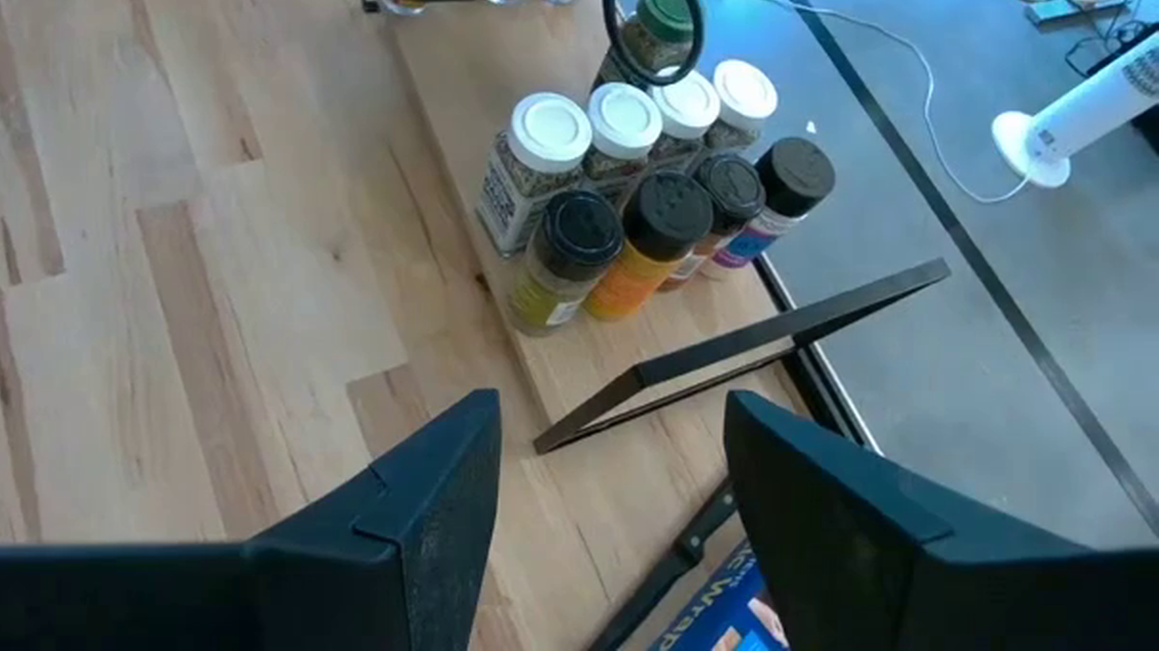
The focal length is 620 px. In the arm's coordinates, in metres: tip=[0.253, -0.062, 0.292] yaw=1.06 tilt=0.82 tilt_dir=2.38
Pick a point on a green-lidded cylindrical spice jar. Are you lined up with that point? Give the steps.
Green-lidded cylindrical spice jar: pixel (577, 238)
Where the gripper would land if lowered straight down: (445, 536)
Offset right in the image ≈ 0.040 m
Offset up in the image ≈ 0.133 m
Image right, in the arm's axes = (cos(yaw), sin(yaw)) = (cos(1.06), sin(1.06)) = (0.489, 0.872)
Image up, in the arm's axes = (-sin(yaw), cos(yaw)) = (-0.872, 0.489)
Move = offset right × image right + offset up × image up = 0.040 × (0.489, 0.872) + 0.133 × (-0.872, 0.489) = (-0.096, 0.100) m
New position = tip + move = (0.253, -0.062) + (-0.096, 0.100) = (0.157, 0.038) m
Distance to move = √((-0.096)² + 0.100²) = 0.139 m
Lined up (within 0.02 m)? 0.139 ≥ 0.02, so no
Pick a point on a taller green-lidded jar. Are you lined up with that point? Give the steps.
Taller green-lidded jar: pixel (658, 29)
Where the gripper would land if lowered straight down: (445, 536)
Offset right in the image ≈ 0.097 m
Offset up in the image ≈ 0.300 m
Image right, in the arm's axes = (cos(yaw), sin(yaw)) = (cos(1.06), sin(1.06)) = (0.489, 0.872)
Image up, in the arm's axes = (-sin(yaw), cos(yaw)) = (-0.872, 0.489)
Move = offset right × image right + offset up × image up = 0.097 × (0.489, 0.872) + 0.300 × (-0.872, 0.489) = (-0.214, 0.231) m
New position = tip + move = (0.253, -0.062) + (-0.214, 0.231) = (0.039, 0.169) m
Distance to move = √((-0.214)² + 0.231²) = 0.315 m
Lined up (within 0.02 m)? 0.315 ≥ 0.02, so no
